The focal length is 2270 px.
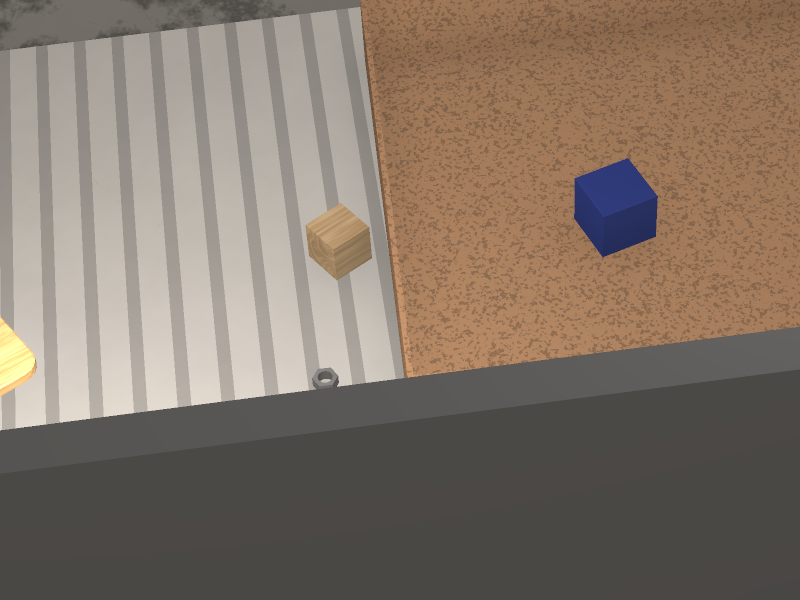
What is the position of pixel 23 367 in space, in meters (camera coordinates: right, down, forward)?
(-0.226, 0.041, 1.361)

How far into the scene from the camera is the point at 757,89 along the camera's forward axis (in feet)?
5.823

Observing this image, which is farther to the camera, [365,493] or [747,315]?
[747,315]

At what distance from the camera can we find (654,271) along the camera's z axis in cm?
165.4

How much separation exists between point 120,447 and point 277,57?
1.044 meters

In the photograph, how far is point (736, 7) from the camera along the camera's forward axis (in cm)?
181.6

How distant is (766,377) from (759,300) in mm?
812

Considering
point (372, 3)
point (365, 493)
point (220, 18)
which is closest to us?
point (365, 493)

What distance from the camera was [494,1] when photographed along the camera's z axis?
178.7cm

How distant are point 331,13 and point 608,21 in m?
0.229

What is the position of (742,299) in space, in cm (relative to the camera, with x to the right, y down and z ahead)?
(24.6, 0.0, 163.2)

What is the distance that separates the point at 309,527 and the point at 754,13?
1062 mm

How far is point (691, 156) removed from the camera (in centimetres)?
173.0

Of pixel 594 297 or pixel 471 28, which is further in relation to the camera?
pixel 471 28

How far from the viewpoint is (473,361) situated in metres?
1.606

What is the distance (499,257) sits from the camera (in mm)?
1671

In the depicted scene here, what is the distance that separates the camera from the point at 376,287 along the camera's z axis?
1.661m
